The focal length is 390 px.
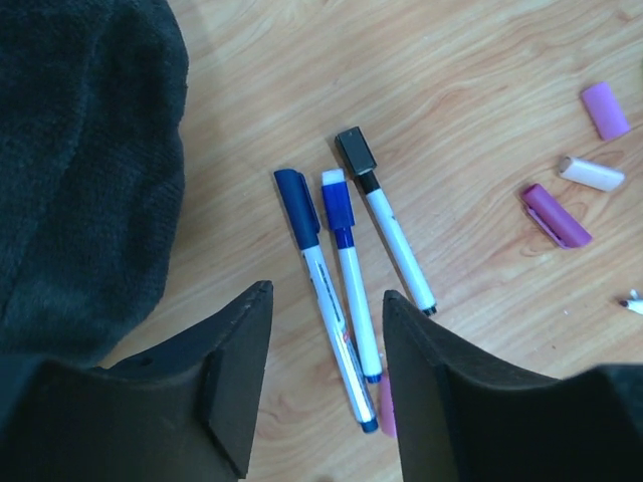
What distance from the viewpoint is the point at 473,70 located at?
0.214 meters

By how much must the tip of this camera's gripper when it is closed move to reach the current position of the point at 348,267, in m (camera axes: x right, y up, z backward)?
(0.011, 0.007, -0.050)

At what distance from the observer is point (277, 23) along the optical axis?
208mm

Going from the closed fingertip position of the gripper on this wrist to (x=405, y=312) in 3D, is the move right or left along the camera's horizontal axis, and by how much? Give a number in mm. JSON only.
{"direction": "right", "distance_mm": 23}

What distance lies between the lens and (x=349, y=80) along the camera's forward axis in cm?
21.0

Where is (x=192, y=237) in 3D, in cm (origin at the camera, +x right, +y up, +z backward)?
(-7.0, 0.4, -20.4)

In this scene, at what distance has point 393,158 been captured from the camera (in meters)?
0.211

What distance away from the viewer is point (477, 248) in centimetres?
21.4

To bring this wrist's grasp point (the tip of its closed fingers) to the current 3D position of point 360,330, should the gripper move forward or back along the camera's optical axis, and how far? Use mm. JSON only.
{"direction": "forward", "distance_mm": 52}

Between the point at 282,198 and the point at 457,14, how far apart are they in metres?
0.141

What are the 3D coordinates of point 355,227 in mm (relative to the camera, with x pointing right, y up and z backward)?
(15, 9, -209)

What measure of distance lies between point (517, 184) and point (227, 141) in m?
0.159

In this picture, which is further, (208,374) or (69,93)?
(69,93)

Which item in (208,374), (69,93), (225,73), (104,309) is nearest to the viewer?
(208,374)

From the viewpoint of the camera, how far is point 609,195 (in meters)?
0.219

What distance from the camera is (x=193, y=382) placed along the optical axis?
0.219 ft

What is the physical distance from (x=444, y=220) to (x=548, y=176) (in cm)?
6.4

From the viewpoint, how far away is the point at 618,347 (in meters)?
0.218

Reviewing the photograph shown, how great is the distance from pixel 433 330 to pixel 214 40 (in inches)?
7.43

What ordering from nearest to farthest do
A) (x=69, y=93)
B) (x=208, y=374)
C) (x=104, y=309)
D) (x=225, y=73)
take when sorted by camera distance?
(x=208, y=374), (x=69, y=93), (x=104, y=309), (x=225, y=73)

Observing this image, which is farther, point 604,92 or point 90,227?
point 604,92

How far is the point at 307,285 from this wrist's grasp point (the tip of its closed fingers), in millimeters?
59

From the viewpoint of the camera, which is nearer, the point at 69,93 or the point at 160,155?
the point at 69,93

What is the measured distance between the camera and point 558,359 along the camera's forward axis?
0.216 m

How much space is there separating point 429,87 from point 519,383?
186 millimetres

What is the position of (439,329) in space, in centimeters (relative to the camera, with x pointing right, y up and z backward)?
(2.8, -2.2, -9.9)

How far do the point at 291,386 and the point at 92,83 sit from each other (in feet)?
0.527
